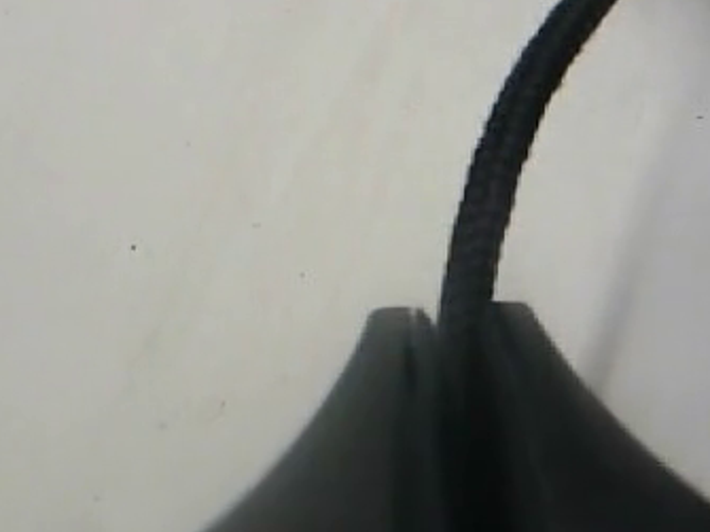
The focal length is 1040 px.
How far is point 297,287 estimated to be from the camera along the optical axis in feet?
0.960

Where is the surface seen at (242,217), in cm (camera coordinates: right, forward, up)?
(-3.2, 30.3, 1.4)

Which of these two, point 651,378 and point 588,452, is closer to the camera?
point 588,452

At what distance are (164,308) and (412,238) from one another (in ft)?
0.242

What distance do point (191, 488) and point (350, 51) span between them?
0.423 ft

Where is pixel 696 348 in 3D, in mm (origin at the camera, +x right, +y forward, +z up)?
(84, 255, -20)

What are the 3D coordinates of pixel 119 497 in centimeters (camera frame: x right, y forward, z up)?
(-6.1, 29.3, -6.0)

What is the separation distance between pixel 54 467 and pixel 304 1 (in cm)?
15.0

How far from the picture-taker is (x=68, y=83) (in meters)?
0.334

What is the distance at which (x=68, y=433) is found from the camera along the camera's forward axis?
0.993ft

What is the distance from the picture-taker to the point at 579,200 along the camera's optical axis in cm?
27.3

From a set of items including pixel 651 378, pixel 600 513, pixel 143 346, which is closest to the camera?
pixel 600 513

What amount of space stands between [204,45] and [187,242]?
0.207ft

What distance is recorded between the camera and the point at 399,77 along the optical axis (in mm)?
299

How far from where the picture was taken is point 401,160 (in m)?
0.292

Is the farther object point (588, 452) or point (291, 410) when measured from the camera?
point (291, 410)

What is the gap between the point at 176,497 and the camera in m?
0.288

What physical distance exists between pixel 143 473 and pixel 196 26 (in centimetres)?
13.3

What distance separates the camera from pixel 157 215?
312 mm

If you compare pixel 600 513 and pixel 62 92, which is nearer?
pixel 600 513

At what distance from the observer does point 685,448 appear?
0.250 m

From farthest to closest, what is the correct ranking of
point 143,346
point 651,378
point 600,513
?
1. point 143,346
2. point 651,378
3. point 600,513

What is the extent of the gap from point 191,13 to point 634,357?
172mm
